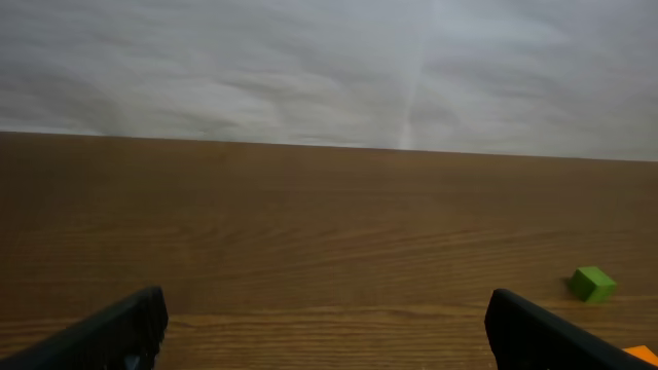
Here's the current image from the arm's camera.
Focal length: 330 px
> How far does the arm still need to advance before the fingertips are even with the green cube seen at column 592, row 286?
21.2 centimetres.
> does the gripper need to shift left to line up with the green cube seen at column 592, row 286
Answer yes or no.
No.
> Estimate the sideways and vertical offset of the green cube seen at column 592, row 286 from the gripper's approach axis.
27.4 centimetres to the right and 17.7 centimetres down.
